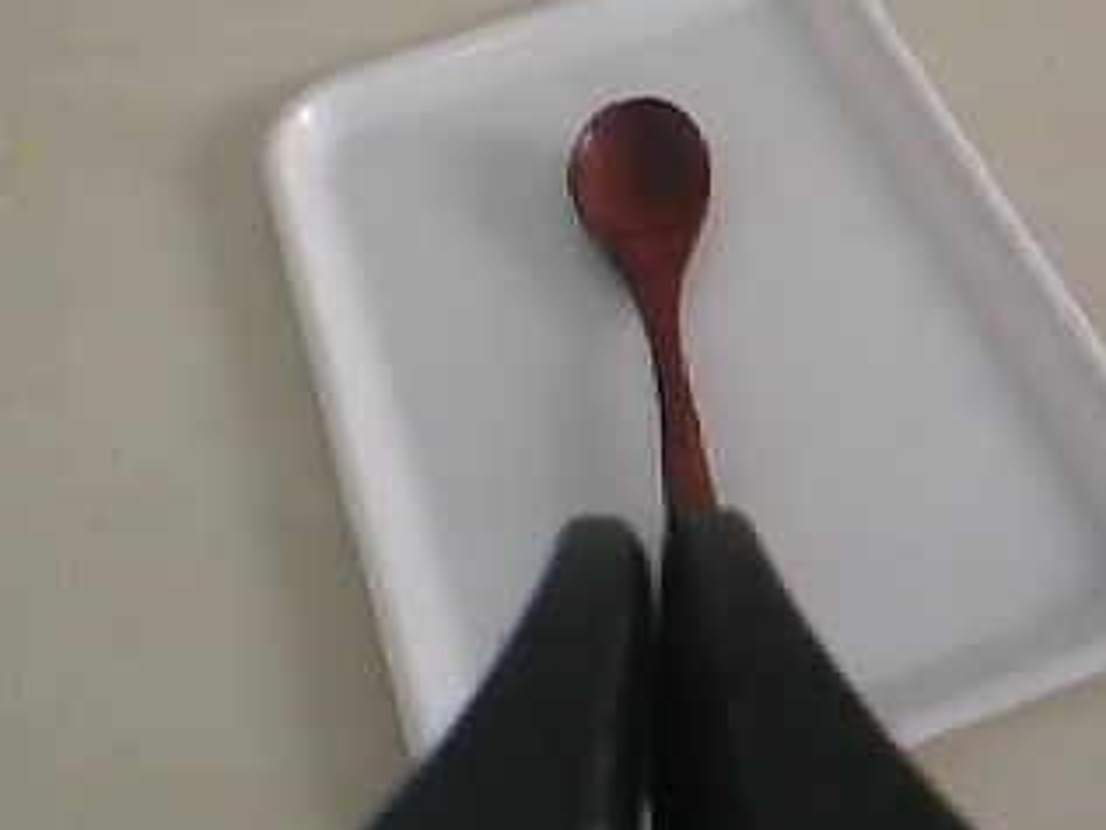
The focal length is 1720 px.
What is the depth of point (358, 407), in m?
0.482
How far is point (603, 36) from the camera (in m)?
0.571
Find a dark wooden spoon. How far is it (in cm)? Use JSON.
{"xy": [638, 155], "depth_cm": 51.7}
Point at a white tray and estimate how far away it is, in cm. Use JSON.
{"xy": [978, 516], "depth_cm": 44.2}
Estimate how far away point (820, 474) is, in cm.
45.5
